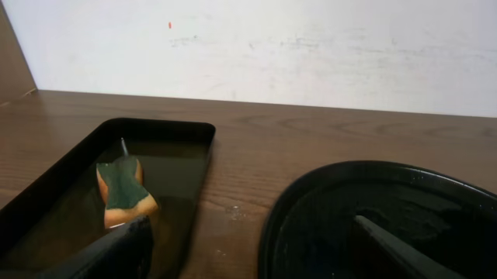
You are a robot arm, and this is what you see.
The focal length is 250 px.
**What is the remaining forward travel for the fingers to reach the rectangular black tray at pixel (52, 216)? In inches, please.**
5.9 inches.

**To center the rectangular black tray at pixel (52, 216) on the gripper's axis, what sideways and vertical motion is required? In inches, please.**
Left by 9.1 inches and down by 5.3 inches.

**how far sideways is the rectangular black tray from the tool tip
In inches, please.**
Left by 9.1 inches.

